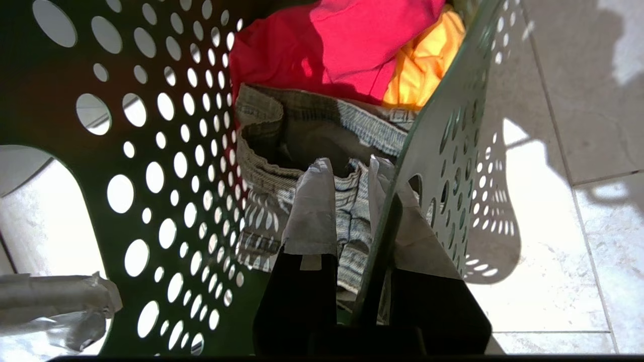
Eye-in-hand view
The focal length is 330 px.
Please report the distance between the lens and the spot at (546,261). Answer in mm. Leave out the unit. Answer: 417
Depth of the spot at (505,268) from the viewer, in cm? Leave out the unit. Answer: 44.1
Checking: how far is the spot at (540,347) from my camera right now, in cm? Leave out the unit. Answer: 44.0
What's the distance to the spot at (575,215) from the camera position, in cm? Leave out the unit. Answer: 39.0
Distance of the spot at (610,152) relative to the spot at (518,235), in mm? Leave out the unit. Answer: 139
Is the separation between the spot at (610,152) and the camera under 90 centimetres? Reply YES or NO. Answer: YES
